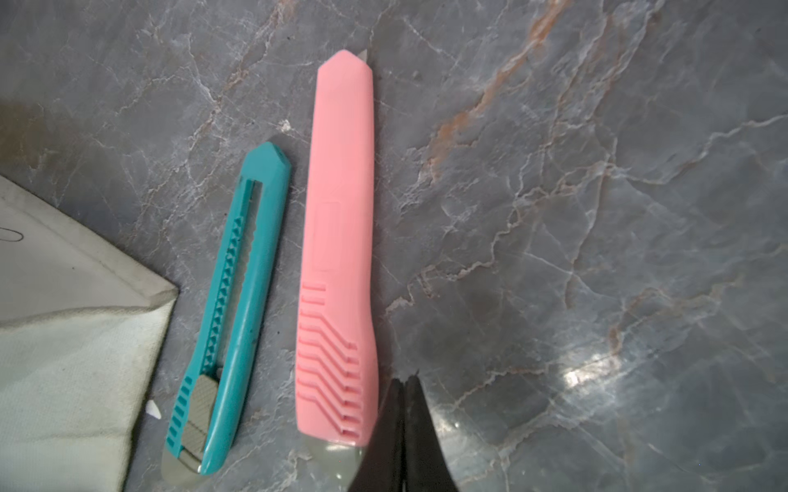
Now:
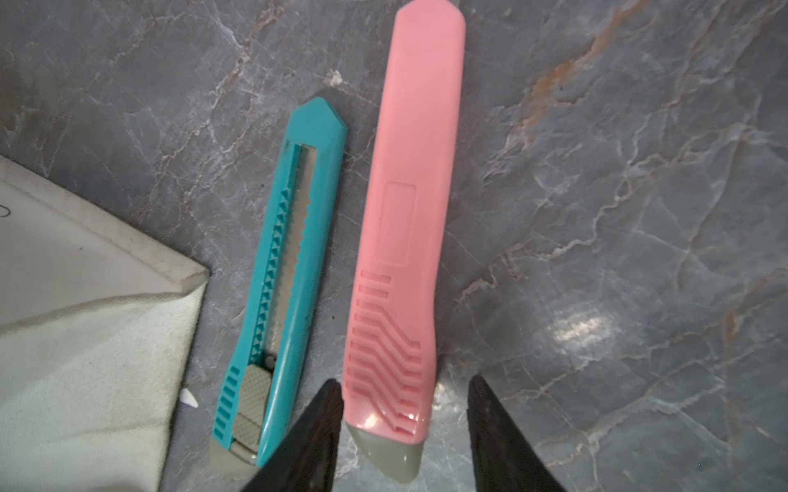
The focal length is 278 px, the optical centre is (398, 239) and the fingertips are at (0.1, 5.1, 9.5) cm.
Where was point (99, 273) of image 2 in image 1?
[84, 289]
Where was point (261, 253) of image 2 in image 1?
[216, 271]
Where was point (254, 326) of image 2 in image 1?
[207, 339]
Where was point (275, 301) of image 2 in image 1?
[227, 316]
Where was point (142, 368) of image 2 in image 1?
[110, 378]
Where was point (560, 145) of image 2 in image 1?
[461, 180]
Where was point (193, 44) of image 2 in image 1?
[179, 100]
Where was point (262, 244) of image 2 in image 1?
[217, 264]
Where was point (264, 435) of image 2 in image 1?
[210, 444]
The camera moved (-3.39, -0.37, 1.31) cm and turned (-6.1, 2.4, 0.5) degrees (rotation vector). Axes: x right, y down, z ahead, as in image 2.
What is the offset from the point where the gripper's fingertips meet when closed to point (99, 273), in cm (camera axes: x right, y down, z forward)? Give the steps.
Same point in image 1: (84, 289)
Lens distortion: small
Corrected for the turn = (84, 289) rotated by (6.1, -2.4, -0.5) degrees = (61, 264)
Parallax in x = 61 - 99 = -38 px
Pixels from centre = 61 - 398 = -337 px
Depth = (focal length * move right - pixels from centre * move ahead) / parallax = (278 * (-3.39) - (-337) * 1.31) / (-38) = (-942.42 - (-441.47)) / (-38) = -500.95 / (-38) = 13.2 cm
Right of the camera ≈ -14.3 cm
Down from the camera ≈ 1.5 cm
Offset = (right, down, depth) - fingertips = (-14.3, 1.5, 13.2) - (0.1, 5.1, 9.5) = (-14.4, -3.6, 3.7) cm
If I closed now, would that point be between the fingertips? no
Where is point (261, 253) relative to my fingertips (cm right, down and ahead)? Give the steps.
Same point in image 1: (216, 271)
Lens distortion: small
Corrected for the turn = (216, 271) rotated by (6.1, -2.4, -0.5) degrees = (200, 243)
Parallax in x = 200 - 261 = -61 px
Pixels from centre = 200 - 398 = -198 px
Depth = (focal length * move right - pixels from centre * move ahead) / parallax = (278 * (-3.39) - (-198) * 1.31) / (-61) = (-942.42 - (-259.38)) / (-61) = -683.04 / (-61) = 11.2 cm
Right of the camera = (x - centre x) * depth / focal length = (261 - 398) * 11.2 / 278 = -5.5 cm
Down from the camera = (y - centre y) * depth / focal length = (253 - 239) * 11.2 / 278 = 0.6 cm
Offset = (right, down, depth) - fingertips = (-5.5, 0.6, 11.2) - (0.1, 5.1, 9.5) = (-5.6, -4.5, 1.7) cm
If I closed now, would that point be between the fingertips? no
